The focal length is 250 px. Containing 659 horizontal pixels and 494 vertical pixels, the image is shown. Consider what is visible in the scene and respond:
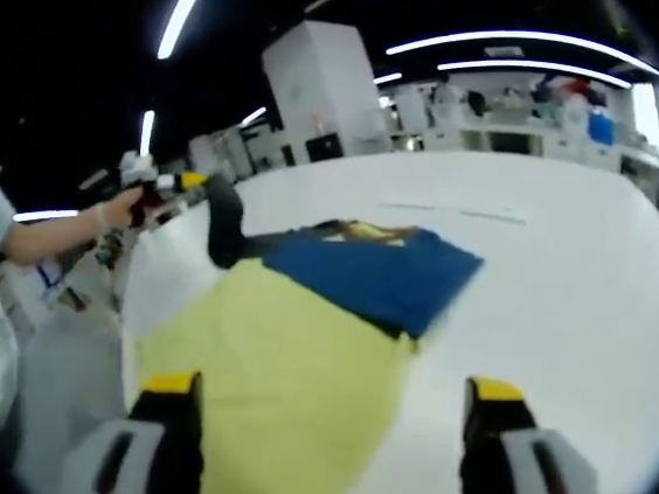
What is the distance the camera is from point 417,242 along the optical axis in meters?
0.324

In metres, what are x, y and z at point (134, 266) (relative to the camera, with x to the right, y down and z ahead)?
(-0.769, 0.064, 0.743)

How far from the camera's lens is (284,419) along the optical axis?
6.02 inches

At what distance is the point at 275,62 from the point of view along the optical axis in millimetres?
2618

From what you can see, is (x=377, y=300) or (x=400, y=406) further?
(x=377, y=300)

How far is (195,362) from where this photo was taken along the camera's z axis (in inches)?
9.08

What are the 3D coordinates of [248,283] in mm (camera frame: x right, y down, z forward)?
(-123, 54, 355)

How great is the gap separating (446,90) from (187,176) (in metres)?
4.477

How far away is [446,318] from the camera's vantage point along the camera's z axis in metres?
0.203

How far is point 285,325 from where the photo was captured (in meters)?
0.253

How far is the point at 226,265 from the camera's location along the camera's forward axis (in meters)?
0.453

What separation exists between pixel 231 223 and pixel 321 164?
3.244ft

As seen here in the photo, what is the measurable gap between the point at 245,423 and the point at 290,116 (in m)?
3.463

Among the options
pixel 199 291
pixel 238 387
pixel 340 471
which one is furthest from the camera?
pixel 199 291

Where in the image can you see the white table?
[575, 300]

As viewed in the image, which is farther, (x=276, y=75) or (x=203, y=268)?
(x=276, y=75)

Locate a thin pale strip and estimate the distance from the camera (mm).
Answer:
(498, 217), 335 mm

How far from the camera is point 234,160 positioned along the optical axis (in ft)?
18.621

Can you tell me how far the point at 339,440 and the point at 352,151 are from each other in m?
2.969
